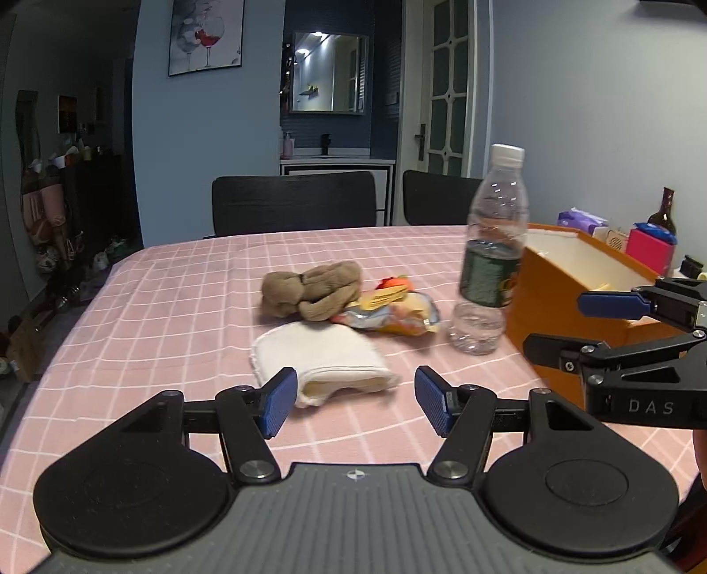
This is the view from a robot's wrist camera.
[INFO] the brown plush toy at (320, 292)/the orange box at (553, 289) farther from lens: the brown plush toy
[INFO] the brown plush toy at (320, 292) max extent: 0.118m
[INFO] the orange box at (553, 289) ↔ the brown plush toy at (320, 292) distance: 0.260m
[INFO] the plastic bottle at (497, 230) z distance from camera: 0.294m
